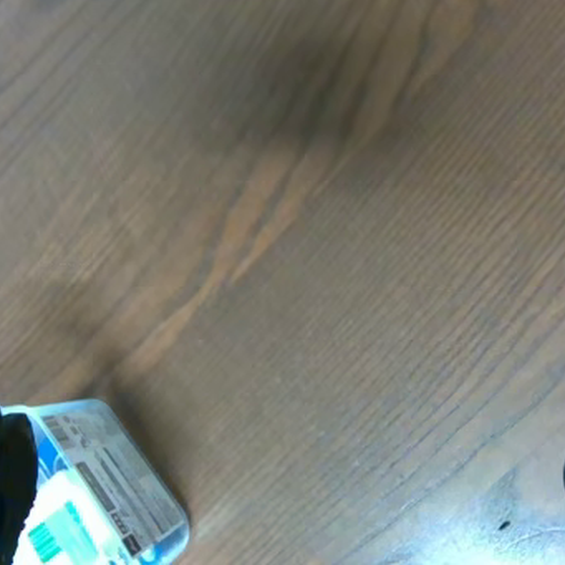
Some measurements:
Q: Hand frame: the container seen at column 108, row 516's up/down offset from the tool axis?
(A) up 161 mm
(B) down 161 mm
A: B
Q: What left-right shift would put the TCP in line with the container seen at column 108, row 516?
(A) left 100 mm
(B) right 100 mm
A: A
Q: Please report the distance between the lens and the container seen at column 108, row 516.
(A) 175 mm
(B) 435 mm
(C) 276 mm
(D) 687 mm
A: C
